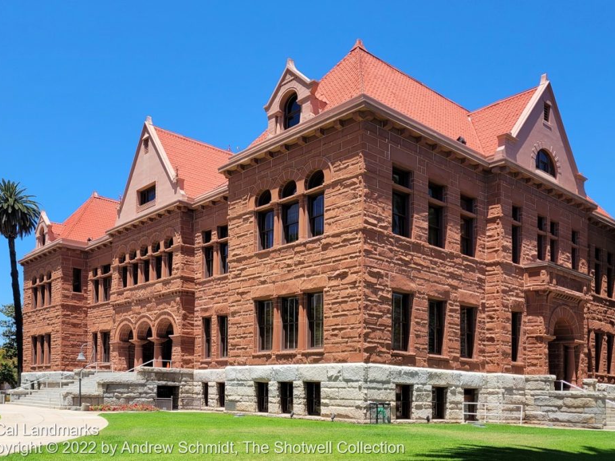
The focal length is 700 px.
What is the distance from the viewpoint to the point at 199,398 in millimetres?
34248

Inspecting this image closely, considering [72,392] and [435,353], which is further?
[72,392]

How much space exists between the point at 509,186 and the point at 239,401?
14.4 metres

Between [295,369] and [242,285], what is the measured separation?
16.5 feet

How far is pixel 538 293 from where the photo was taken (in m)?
29.3

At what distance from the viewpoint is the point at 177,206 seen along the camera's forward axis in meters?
36.1

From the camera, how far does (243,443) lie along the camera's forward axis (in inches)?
628

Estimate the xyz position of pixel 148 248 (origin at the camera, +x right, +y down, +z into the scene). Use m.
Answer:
(-8.76, 1.00, 38.69)

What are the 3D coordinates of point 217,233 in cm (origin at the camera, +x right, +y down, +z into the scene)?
(-445, 13, 3455)

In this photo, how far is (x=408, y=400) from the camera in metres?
24.8

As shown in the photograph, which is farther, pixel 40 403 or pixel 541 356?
pixel 40 403

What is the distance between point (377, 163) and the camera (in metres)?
24.7

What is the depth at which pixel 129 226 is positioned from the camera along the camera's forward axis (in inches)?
1573

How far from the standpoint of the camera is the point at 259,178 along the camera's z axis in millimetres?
29227

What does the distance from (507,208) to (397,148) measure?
6.63m

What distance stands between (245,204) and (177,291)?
802cm

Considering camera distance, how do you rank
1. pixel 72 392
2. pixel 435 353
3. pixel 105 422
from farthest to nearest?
pixel 72 392 > pixel 435 353 > pixel 105 422

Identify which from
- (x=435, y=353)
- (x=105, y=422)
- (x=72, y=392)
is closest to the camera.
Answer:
(x=105, y=422)

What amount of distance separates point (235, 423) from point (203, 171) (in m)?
20.0

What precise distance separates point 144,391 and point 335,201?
47.4 feet

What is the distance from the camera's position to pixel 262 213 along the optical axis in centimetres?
2943

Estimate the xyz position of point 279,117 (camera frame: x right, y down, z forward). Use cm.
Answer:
(-116, -460, 2866)

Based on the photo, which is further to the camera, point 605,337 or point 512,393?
point 605,337
